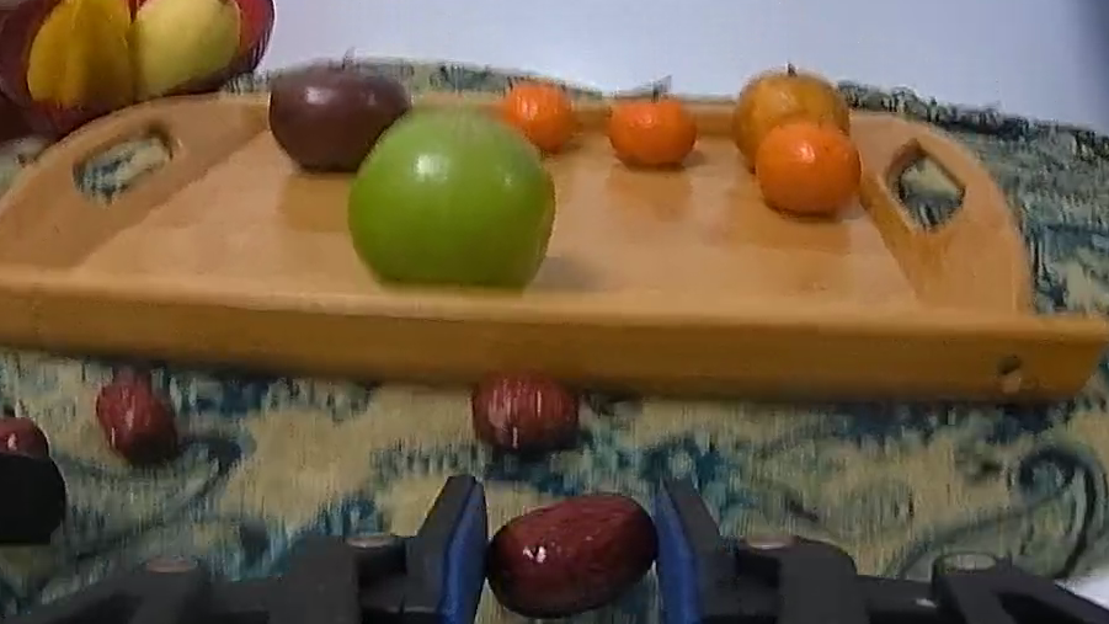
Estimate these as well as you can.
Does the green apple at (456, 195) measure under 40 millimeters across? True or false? False
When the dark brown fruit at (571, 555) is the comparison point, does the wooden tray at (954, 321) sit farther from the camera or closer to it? farther
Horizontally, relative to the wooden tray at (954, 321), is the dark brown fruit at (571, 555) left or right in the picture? left
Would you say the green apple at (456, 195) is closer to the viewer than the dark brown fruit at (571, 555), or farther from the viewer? farther
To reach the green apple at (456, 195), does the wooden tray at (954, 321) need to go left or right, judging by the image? left
